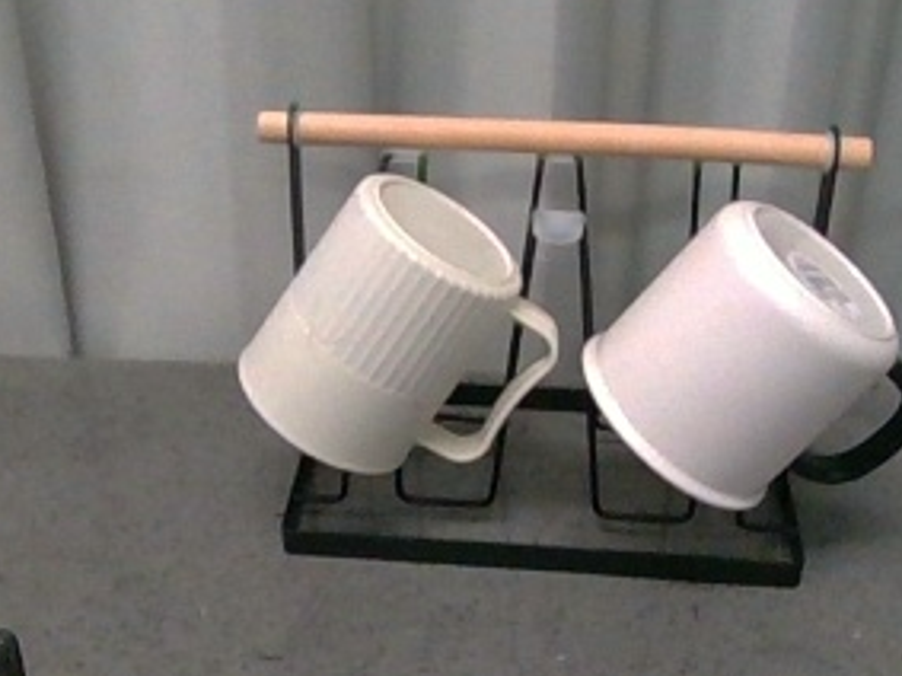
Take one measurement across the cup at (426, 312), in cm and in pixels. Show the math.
True span: about 11.3 cm
Edge pixels: (319, 457), (489, 229)
Apparent span = sqrt((489 - 319)^2 + (457 - 229)^2) = 284 px
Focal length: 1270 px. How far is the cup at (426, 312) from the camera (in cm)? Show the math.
Depth = focal length * true span / apparent span = 1270 * 11.3 / 284 = 50.5 cm
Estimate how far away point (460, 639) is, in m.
0.51
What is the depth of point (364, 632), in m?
0.51
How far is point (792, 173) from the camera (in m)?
0.54
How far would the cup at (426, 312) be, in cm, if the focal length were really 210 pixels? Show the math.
Depth = focal length * true span / apparent span = 210 * 11.3 / 284 = 8.4 cm
